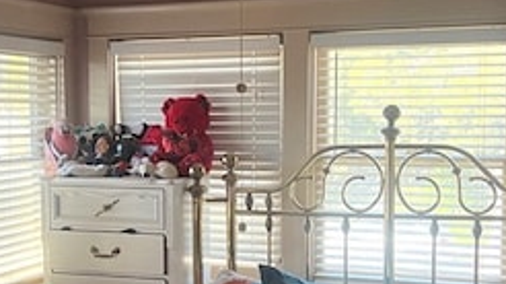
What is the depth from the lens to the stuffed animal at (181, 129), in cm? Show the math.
Opposite edges: (184, 95), (184, 174)
Actual size across the view ≈ 35.7 cm
Apparent size = 174 - 95 = 79 px
Focal length ≈ 960 px
Depth = focal length × actual size / apparent size = 960 × 35.7 / 79 = 433.8 cm
